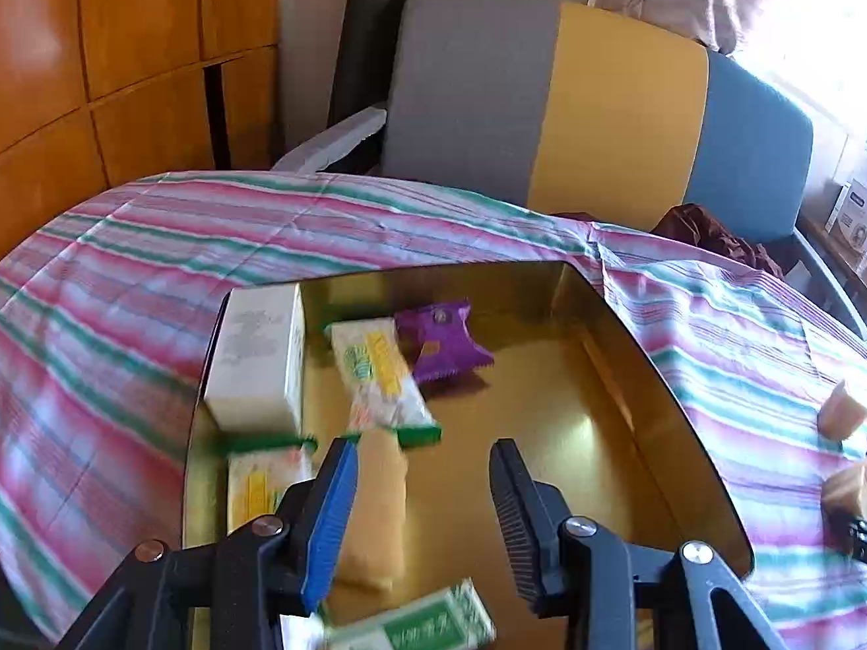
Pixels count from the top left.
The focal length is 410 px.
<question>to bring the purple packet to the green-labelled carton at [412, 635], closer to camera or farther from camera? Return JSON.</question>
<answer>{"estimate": "closer"}</answer>
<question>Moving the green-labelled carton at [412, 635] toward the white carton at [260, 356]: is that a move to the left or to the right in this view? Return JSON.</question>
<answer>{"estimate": "left"}</answer>
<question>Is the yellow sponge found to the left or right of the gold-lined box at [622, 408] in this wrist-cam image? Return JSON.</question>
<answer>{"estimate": "left"}</answer>
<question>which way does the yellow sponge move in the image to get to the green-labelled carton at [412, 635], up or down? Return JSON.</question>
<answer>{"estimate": "down"}</answer>
